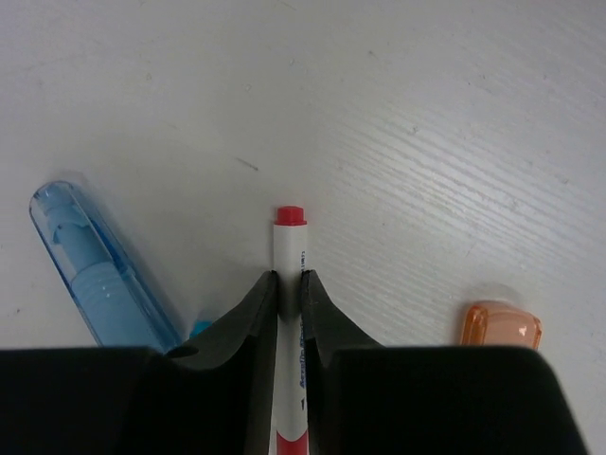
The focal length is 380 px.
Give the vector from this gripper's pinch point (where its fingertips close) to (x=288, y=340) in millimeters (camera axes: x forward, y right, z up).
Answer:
(2, -1, -25)

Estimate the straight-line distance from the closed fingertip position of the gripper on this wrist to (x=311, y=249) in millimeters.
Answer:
15

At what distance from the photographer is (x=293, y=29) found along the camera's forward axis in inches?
5.77

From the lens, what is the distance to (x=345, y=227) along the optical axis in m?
0.15

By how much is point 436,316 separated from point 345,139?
8.2cm

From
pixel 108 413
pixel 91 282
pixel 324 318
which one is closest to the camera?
pixel 108 413

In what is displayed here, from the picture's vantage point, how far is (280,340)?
0.496 ft

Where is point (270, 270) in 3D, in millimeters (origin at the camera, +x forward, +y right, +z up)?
(154, -14, -17)

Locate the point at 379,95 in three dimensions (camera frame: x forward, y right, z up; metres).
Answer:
(0.149, 0.030, 0.054)

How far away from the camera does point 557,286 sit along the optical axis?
0.16 m

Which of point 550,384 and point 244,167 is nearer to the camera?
point 550,384

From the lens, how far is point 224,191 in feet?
0.50

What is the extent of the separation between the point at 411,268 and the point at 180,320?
0.10 metres

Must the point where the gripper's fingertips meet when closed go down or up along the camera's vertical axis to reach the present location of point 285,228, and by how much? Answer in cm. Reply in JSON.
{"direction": "up", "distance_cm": 2.0}

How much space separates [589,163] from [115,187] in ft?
0.64

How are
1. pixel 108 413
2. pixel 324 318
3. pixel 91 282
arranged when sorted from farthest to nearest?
pixel 91 282 → pixel 324 318 → pixel 108 413

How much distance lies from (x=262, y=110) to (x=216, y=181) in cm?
3.4

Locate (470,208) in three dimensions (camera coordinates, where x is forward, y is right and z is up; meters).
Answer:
(0.153, 0.068, 0.009)

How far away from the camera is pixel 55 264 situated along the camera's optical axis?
0.14m

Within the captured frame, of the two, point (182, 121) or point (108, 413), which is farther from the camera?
point (182, 121)

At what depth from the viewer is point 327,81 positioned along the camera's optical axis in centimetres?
14.8

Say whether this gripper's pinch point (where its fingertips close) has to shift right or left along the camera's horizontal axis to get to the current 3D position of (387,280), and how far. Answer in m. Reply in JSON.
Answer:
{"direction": "right", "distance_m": 0.039}

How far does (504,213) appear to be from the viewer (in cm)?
15.3

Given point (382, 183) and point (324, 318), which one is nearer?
point (324, 318)

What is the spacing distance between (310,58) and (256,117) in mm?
31

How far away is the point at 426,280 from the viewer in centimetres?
15.5
